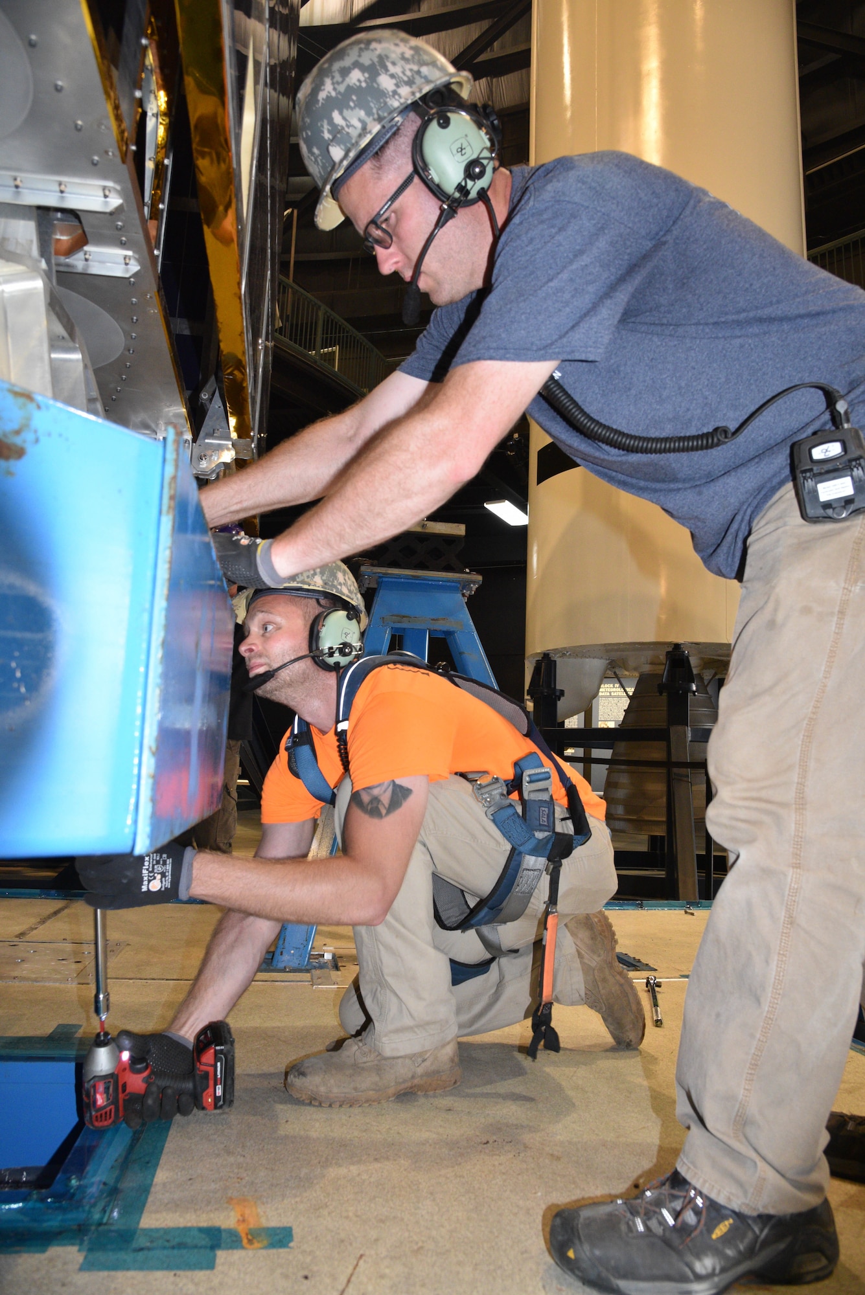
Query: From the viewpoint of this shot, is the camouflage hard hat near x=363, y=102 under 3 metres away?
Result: yes
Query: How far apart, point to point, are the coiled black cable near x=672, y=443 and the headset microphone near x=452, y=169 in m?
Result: 0.46 metres
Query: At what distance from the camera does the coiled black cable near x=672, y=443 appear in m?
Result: 1.32 metres
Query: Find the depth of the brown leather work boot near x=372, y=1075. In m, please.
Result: 1.72 metres
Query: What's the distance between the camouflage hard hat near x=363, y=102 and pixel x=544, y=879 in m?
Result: 1.35 metres
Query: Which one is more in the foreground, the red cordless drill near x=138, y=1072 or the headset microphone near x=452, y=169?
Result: the headset microphone
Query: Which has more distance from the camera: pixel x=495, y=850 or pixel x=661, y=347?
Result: pixel x=495, y=850
